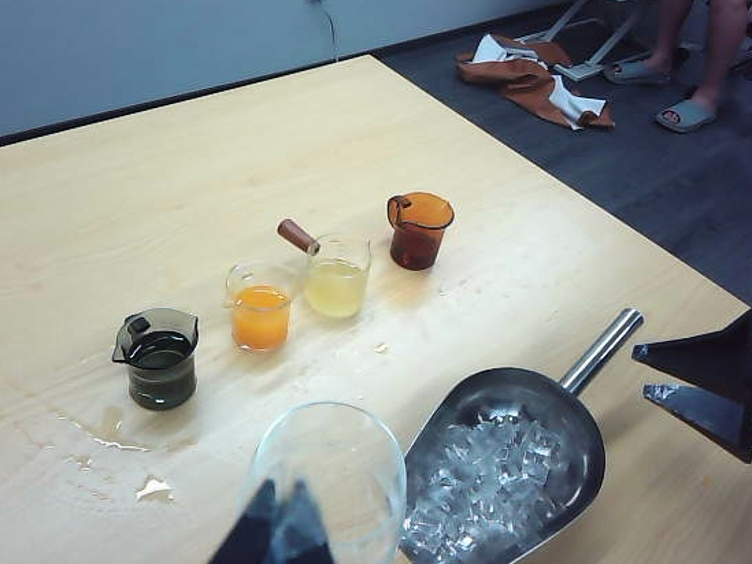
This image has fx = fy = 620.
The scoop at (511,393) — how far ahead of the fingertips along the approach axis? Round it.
31 cm
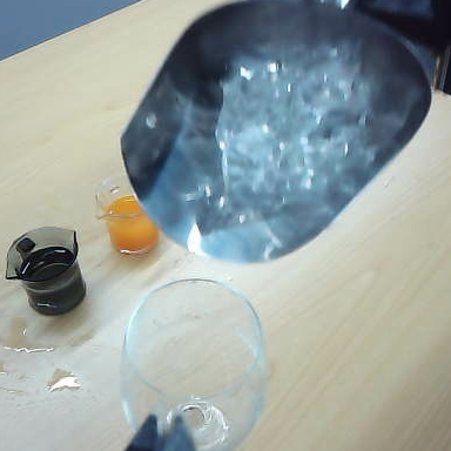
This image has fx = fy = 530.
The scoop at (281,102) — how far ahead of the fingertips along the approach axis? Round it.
19 cm
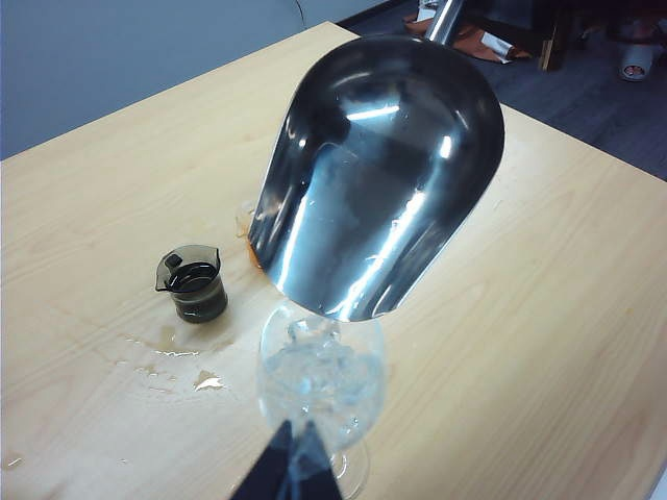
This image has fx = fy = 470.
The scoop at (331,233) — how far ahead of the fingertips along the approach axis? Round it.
16 cm
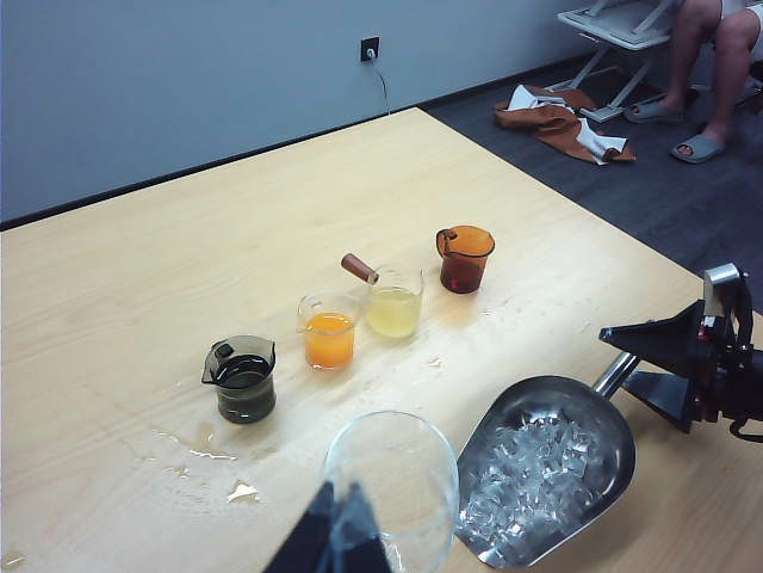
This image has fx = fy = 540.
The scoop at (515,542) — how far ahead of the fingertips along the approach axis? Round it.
21 cm
